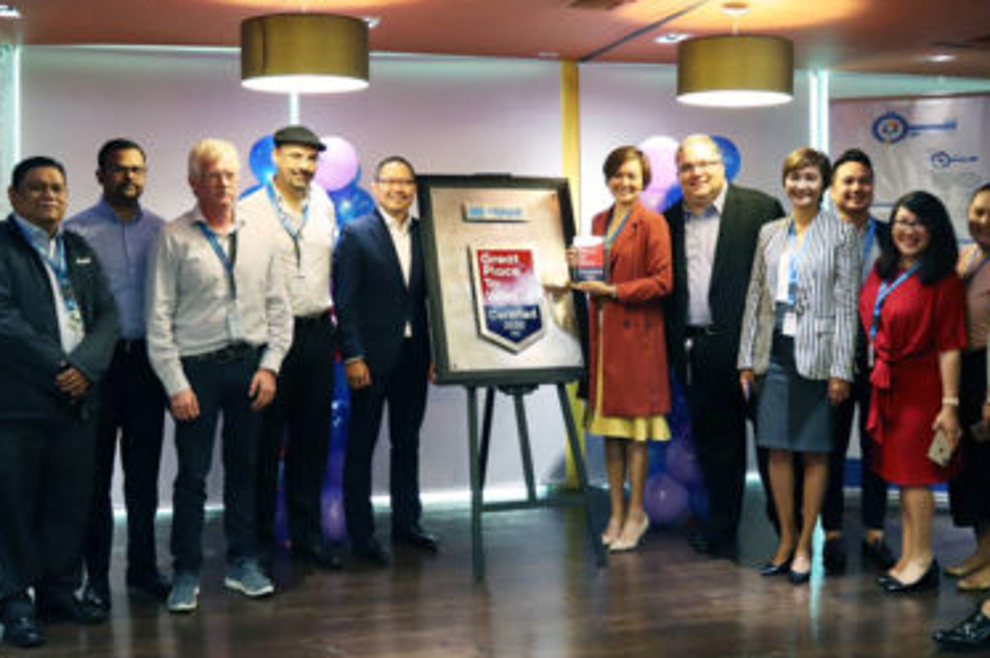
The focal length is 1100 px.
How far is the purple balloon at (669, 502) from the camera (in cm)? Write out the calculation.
Edges: (664, 472), (664, 527)
Physical size ≈ 26.0 cm
Size in pixels = 527 − 472 = 55 px
Depth = focal length × physical size / size in pixels = 1100 × 26.0 / 55 = 520.0 cm
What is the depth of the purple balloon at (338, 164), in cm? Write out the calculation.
Edges: (335, 135), (335, 192)
Physical size ≈ 27.6 cm
Size in pixels = 192 − 135 = 57 px
Depth = focal length × physical size / size in pixels = 1100 × 27.6 / 57 = 532.6 cm
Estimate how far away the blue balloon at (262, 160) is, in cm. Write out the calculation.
Edges: (262, 136), (262, 181)
Physical size ≈ 22.9 cm
Size in pixels = 181 − 136 = 45 px
Depth = focal length × physical size / size in pixels = 1100 × 22.9 / 45 = 559.8 cm
